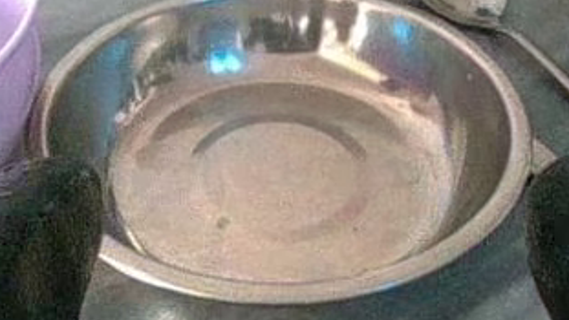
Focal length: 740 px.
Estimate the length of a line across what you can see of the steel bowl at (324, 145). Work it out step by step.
Real span ≈ 13.8 cm
Endpoints: (32, 145), (529, 145)
Span in pixels = 529 - 32 = 497 px
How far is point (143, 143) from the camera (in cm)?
23.4
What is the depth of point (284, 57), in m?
0.262
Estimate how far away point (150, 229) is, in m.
0.210
